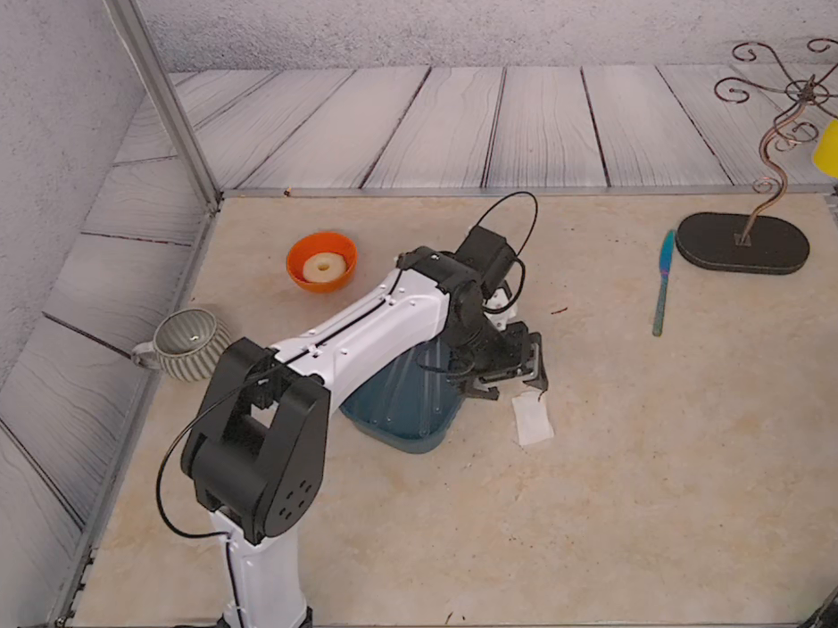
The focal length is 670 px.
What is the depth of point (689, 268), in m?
1.111
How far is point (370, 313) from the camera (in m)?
0.585
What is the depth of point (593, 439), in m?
0.927
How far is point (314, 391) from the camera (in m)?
0.493
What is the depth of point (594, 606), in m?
0.794
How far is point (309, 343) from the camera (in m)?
0.538
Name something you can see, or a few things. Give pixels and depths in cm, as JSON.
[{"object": "white wiping cloth", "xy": [531, 419], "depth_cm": 92.9}, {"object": "black metal scroll stand", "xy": [752, 242], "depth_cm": 113.3}, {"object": "grey striped ceramic mug", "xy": [176, 348], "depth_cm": 100.8}, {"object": "cream ring donut", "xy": [319, 267], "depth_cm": 107.7}]
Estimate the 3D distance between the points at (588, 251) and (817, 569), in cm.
56.3
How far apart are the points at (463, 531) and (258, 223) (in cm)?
66.3
